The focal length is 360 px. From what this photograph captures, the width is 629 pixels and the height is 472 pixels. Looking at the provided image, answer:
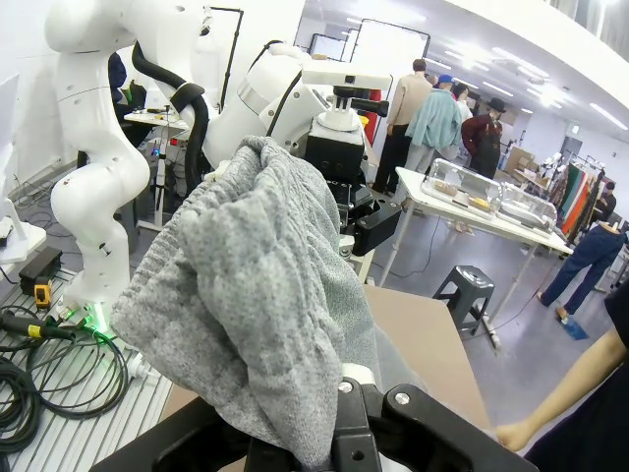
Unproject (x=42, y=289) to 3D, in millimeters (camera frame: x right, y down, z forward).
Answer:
(-653, 104, 674)

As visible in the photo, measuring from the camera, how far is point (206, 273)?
7.1 centimetres

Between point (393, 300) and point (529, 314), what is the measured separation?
8.219 feet

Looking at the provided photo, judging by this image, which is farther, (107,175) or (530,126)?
(530,126)

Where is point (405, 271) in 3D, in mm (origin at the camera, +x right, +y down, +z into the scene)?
(732, 210, 2826)

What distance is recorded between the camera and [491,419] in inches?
64.09

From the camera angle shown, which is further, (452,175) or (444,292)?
(444,292)

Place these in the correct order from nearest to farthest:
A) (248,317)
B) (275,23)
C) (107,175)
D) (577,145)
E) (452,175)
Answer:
(248,317) → (107,175) → (452,175) → (275,23) → (577,145)

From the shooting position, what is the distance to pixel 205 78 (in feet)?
7.397

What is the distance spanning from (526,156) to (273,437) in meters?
6.078

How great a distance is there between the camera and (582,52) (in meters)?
2.913

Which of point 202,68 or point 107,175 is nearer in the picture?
point 107,175

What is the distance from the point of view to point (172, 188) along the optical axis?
264.8cm

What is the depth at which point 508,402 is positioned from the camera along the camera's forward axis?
5.757 feet

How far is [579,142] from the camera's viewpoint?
15.077ft

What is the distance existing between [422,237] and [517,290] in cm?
110.4

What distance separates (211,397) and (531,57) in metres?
5.226

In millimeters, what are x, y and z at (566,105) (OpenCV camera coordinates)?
(4117, -2296, 4483)

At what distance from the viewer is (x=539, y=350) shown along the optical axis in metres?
2.260

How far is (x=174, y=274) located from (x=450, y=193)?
197.9cm

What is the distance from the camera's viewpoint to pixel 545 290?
2851 millimetres

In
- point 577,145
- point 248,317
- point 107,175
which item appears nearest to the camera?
point 248,317

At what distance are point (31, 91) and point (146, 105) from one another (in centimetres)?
120.0
